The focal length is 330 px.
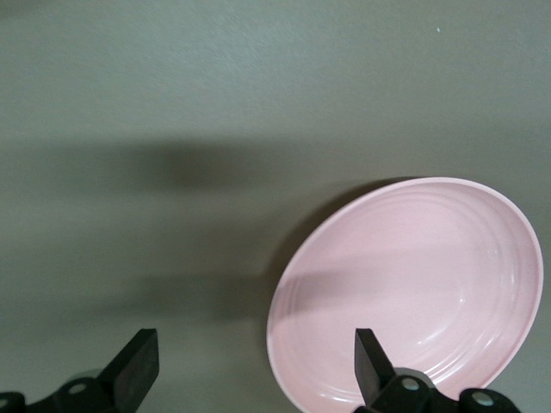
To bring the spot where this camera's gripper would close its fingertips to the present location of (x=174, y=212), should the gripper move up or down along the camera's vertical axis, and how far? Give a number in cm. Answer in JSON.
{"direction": "up", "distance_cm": 6.1}

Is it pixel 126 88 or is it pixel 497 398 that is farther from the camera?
pixel 126 88

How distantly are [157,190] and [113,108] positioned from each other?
4.9 cm

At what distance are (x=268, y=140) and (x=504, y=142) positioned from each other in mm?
162

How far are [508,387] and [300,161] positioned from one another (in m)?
0.288

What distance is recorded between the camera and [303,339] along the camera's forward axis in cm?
23.2

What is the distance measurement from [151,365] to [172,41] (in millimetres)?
156

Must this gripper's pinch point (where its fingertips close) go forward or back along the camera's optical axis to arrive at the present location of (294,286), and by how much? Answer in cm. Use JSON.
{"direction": "forward", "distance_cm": 5.4}

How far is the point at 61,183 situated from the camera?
181 millimetres

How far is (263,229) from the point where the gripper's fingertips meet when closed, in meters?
0.068

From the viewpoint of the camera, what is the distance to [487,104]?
214mm

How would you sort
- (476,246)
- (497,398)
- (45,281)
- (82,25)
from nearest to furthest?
1. (497,398)
2. (82,25)
3. (45,281)
4. (476,246)

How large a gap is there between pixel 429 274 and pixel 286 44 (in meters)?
0.183

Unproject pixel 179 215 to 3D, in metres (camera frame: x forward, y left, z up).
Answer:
(0.198, 0.058, -0.003)

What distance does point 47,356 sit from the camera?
208mm

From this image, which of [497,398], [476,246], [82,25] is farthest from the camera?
[476,246]

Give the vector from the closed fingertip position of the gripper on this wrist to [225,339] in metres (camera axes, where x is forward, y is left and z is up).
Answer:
(0.064, 0.026, -0.027)

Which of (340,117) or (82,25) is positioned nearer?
(82,25)

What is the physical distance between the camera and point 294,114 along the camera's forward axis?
0.193 m

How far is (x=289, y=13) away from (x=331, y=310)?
187mm

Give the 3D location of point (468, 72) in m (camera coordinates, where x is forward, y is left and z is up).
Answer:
(0.205, -0.118, 0.085)

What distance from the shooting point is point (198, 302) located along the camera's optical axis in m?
0.216

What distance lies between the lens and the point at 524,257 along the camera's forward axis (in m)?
0.233

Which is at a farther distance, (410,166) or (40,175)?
(410,166)

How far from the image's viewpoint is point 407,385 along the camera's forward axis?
102 millimetres

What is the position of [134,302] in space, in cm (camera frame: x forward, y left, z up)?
(20.8, 9.0, -5.8)

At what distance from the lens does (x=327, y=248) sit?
0.713ft
